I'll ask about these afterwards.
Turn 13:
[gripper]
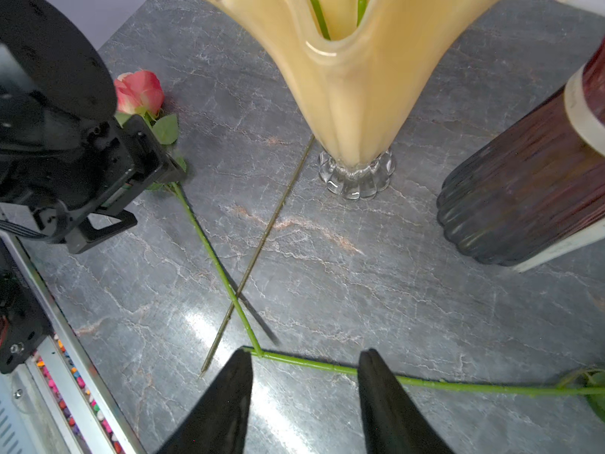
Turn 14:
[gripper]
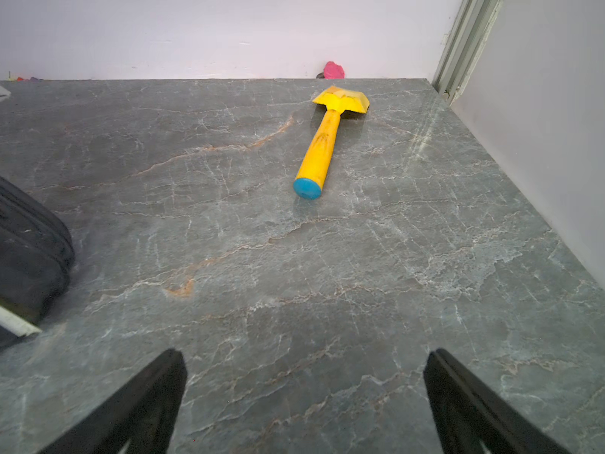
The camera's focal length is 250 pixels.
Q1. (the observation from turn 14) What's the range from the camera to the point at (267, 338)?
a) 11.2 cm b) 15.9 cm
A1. b

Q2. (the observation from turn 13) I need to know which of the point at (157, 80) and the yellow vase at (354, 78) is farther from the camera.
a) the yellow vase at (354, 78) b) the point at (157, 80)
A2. b

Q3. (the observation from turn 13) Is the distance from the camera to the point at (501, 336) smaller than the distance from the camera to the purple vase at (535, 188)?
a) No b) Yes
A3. a

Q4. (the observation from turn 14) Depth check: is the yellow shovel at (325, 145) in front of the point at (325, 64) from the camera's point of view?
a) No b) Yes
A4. b

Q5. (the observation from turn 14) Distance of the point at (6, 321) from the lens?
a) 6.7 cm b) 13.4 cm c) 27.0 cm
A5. b

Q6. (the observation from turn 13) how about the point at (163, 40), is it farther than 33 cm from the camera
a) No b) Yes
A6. b

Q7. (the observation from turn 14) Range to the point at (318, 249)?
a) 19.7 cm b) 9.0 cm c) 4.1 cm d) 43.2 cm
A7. a

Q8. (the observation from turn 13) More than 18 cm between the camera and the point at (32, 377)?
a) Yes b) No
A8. a

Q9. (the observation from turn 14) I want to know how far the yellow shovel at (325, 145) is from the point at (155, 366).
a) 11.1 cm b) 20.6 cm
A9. b

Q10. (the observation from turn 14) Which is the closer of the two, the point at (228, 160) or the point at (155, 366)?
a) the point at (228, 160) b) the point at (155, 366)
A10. b

